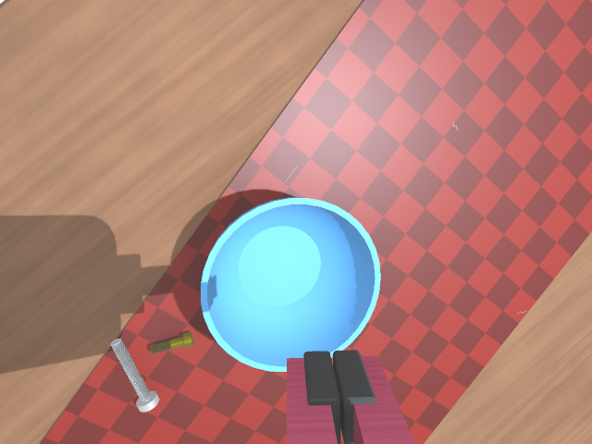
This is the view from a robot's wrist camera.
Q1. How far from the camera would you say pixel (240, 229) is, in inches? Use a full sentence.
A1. Pixel (240, 229) sits 8.8 inches from the camera.

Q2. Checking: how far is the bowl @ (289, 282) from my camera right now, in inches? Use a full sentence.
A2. The depth of the bowl @ (289, 282) is 9.8 inches.

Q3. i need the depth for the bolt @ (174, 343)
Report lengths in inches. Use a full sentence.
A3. The depth at the bolt @ (174, 343) is 9.4 inches.

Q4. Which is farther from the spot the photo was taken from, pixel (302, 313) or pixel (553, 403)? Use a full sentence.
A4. Depth comparison of pixel (302, 313) and pixel (553, 403): the farther is pixel (553, 403).

